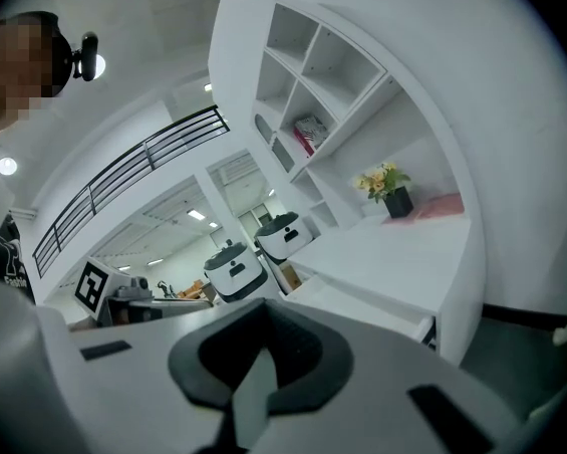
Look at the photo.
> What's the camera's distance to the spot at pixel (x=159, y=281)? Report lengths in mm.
about 4191 mm
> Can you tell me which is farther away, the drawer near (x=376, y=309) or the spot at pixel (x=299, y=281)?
the spot at pixel (x=299, y=281)
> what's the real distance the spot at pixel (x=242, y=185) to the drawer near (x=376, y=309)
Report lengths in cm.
about 416.9 cm
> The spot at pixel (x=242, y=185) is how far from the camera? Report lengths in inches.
about 160.2 in
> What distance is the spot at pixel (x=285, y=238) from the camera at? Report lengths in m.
about 1.597 m
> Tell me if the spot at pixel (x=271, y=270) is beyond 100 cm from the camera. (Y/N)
Y
